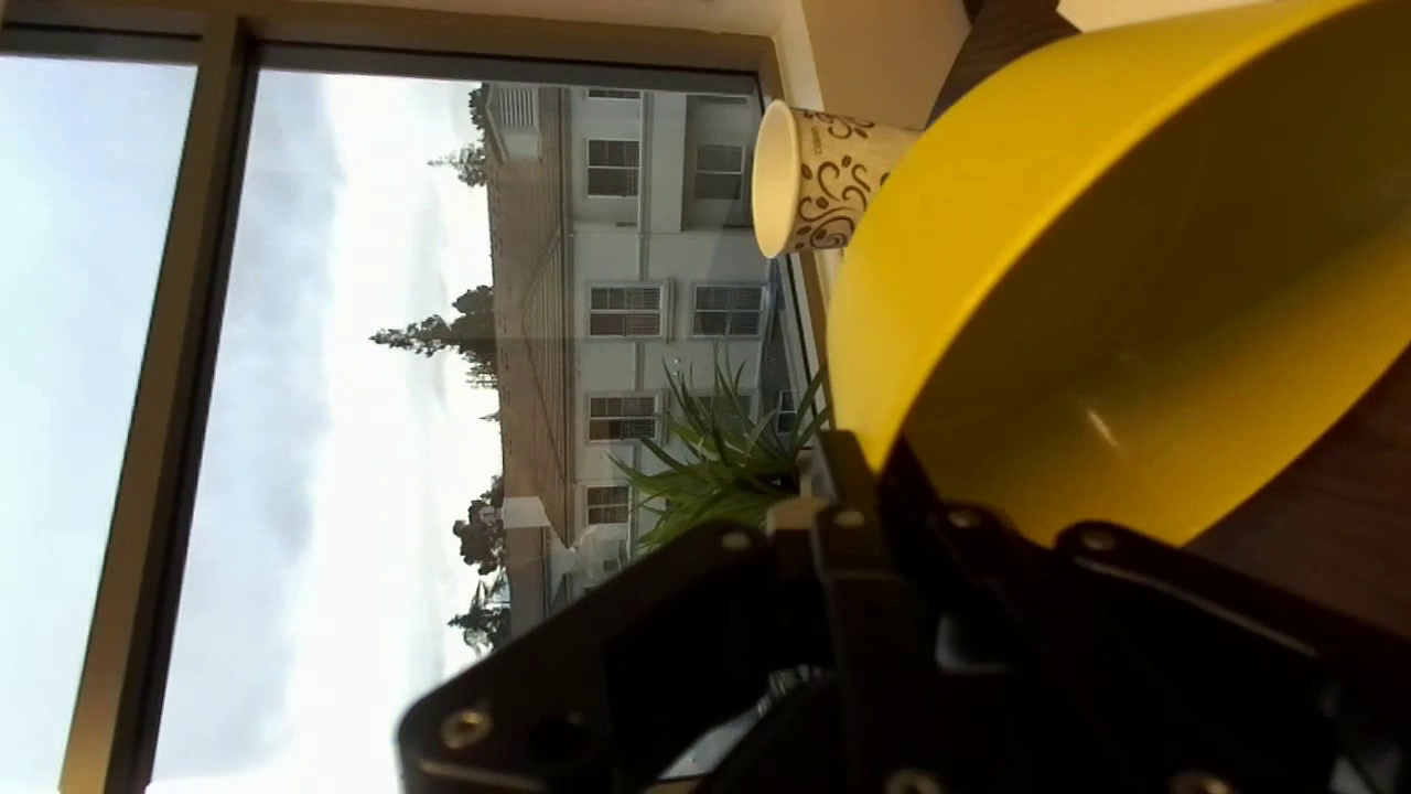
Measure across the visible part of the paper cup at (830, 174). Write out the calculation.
True size ≈ 7.4 cm
Edge pixels: (814, 249), (843, 116)
Size in the image = √((843 - 814)² + (249 - 116)²) = 136 px
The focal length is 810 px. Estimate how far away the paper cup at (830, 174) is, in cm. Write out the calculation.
Depth = focal length × true size / size in the image = 810 × 7.4 / 136 = 44.1 cm
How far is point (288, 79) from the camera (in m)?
1.380
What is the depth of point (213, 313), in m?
1.252
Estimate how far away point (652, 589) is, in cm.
10.9
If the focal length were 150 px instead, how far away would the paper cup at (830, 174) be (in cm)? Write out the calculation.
Depth = focal length × true size / size in the image = 150 × 7.4 / 136 = 8.2 cm
